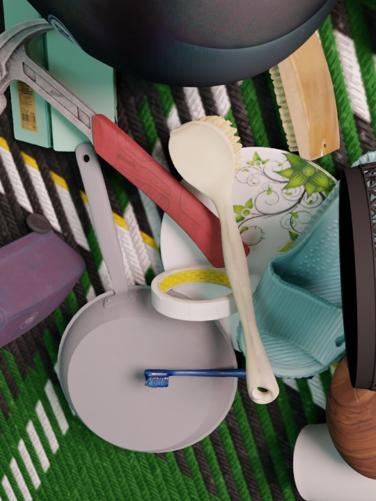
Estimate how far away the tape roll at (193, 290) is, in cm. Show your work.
Opposite edges: (151, 294), (232, 294)
Actual size across the view ≈ 8.0 cm
Size in the image = 232 − 151 = 81 px
Focal length ≈ 640 px
Depth = focal length × actual size ÷ size in the image = 640 × 8.0 ÷ 81 = 63.2 cm
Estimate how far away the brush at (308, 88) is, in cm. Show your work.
Opposite edges: (294, 52), (320, 158)
Actual size across the view ≈ 10.0 cm
Size in the image = √((320 − 294)² + (158 − 52)²) = 109 px
Depth = focal length × actual size ÷ size in the image = 640 × 10.0 ÷ 109 = 58.7 cm
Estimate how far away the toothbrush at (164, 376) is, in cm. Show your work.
Opposite edges: (145, 377), (245, 377)
Actual size across the view ≈ 10.5 cm
Size in the image = 245 − 145 = 100 px
Depth = focal length × actual size ÷ size in the image = 640 × 10.5 ÷ 100 = 67.2 cm
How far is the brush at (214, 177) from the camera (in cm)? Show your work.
Opposite edges: (186, 122), (277, 397)
Actual size across the view ≈ 26.3 cm
Size in the image = √((277 − 186)² + (397 − 122)²) = 290 px
Depth = focal length × actual size ÷ size in the image = 640 × 26.3 ÷ 290 = 58.0 cm
